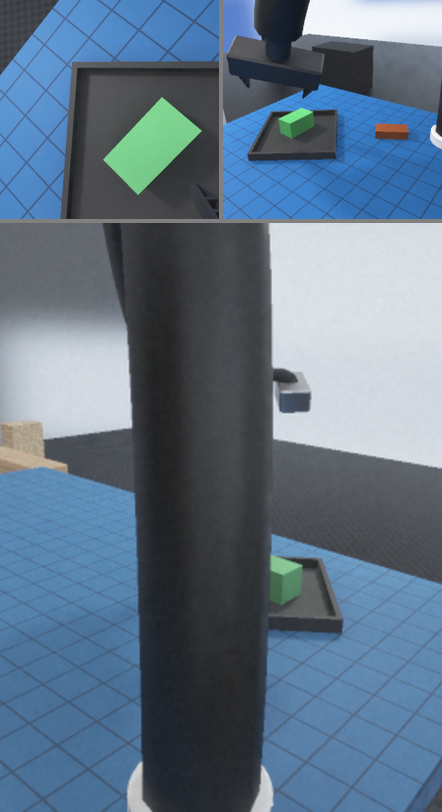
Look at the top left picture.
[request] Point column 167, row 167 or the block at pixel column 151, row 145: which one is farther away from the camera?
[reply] Point column 167, row 167
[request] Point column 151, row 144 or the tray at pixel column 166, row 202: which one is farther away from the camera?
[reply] The tray at pixel column 166, row 202
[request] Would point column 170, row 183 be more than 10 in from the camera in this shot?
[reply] Nope
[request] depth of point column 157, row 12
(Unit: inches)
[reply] 8.6 in
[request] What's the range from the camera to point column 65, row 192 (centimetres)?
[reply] 20.4 cm
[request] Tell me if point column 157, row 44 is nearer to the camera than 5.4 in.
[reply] Nope
